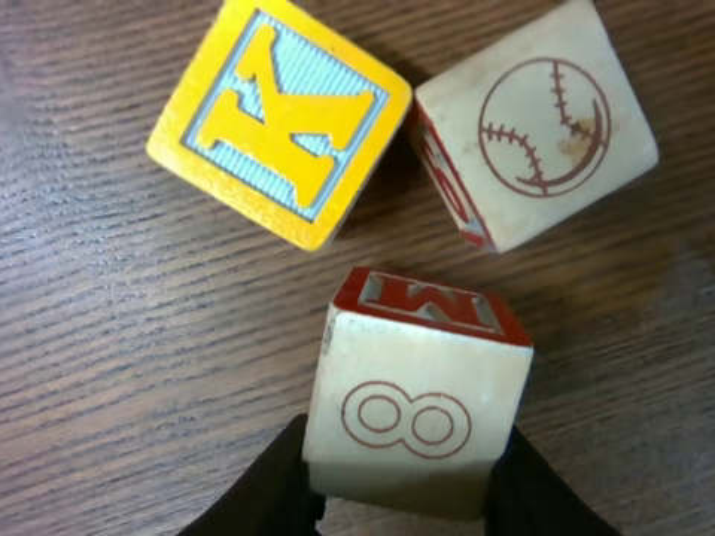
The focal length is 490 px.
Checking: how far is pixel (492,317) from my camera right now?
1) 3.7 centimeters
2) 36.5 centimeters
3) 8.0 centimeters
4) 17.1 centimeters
3) 8.0 centimeters

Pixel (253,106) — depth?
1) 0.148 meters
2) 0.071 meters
2) 0.071 meters

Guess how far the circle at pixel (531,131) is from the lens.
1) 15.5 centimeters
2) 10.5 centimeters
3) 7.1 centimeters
3) 7.1 centimeters

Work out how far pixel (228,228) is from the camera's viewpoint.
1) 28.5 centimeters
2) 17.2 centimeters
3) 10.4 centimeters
3) 10.4 centimeters

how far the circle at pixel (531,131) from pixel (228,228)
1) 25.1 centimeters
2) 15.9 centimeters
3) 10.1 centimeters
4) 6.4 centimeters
4) 6.4 centimeters

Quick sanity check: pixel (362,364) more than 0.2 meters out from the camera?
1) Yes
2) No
2) No

